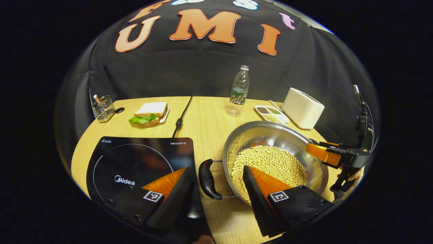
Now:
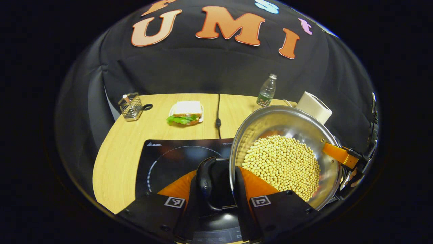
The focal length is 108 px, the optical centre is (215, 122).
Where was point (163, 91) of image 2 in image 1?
[140, 95]
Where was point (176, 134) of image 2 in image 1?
[134, 135]
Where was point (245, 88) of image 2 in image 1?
[222, 90]
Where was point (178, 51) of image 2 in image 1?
[153, 54]
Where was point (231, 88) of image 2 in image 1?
[207, 90]
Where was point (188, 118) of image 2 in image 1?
[147, 118]
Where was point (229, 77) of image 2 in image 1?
[204, 78]
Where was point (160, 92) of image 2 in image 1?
[137, 96]
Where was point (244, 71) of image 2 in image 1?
[220, 71]
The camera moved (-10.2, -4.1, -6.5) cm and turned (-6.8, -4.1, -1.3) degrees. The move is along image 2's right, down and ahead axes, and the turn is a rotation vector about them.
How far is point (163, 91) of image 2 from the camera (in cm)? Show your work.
Same point in image 1: (140, 95)
Lens distortion: too large to triangulate
Estimated depth ~ 63.5 cm
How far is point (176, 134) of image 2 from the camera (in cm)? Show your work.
Same point in image 1: (134, 135)
Lens distortion: too large to triangulate
Estimated depth ~ 35.9 cm
